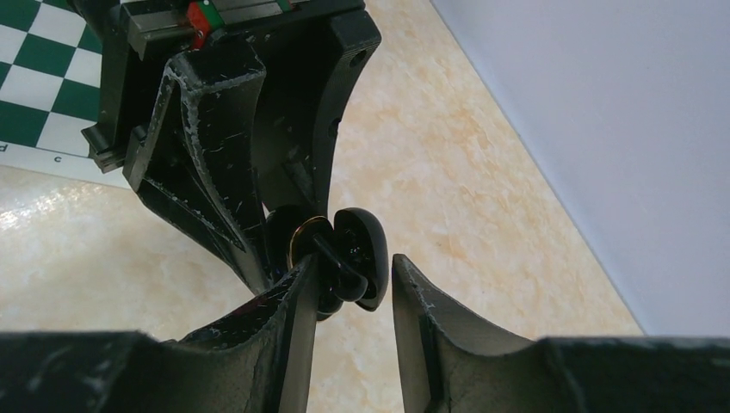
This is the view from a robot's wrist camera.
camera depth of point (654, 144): 51.1cm.
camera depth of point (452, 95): 58.0cm.
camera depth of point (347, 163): 45.3cm.
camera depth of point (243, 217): 13.7cm.
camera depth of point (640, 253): 58.7cm.
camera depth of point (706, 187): 49.0cm.
